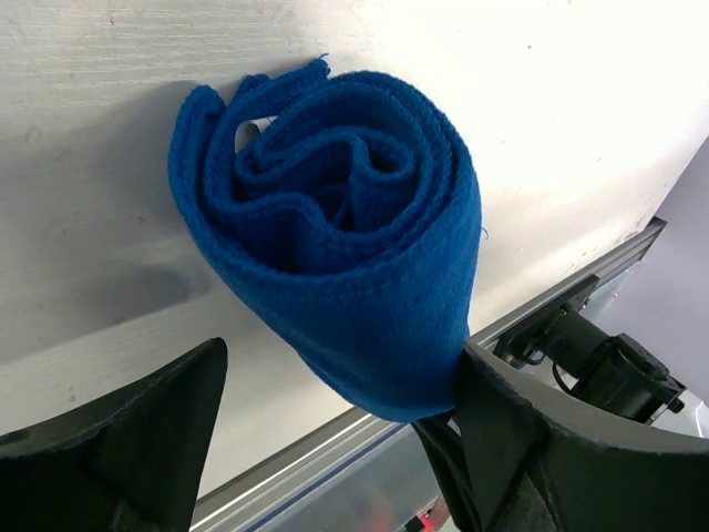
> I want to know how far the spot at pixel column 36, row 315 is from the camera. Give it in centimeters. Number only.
12.7
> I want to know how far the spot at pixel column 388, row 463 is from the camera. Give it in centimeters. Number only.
46.3
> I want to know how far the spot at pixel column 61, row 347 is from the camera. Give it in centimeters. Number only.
13.8
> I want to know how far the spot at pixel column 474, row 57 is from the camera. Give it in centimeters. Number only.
17.9
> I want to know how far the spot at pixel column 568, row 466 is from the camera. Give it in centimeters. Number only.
6.5
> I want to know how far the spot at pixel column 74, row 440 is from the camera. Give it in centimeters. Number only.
6.8
